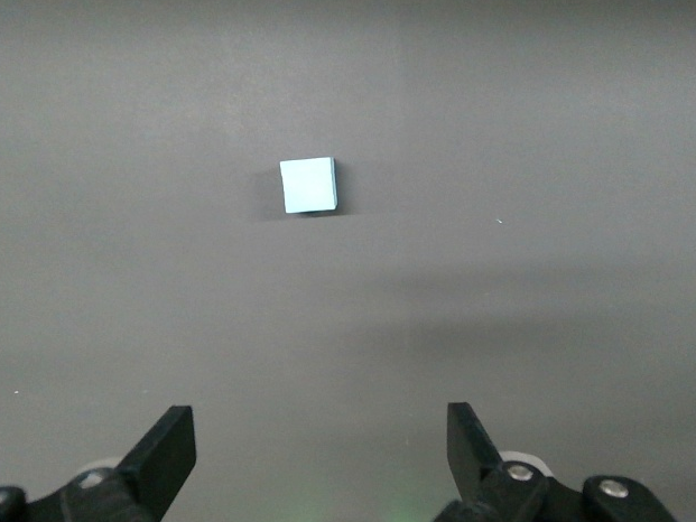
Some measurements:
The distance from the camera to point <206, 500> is 0.653 m.
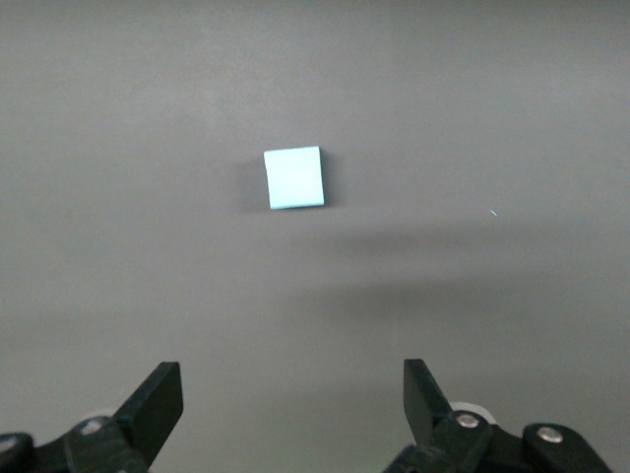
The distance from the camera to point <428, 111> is 0.446 m.
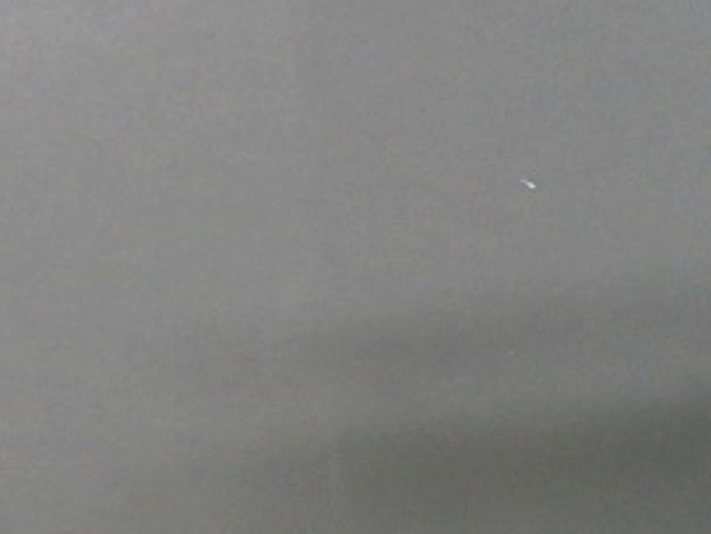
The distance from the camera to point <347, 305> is 0.598 m.
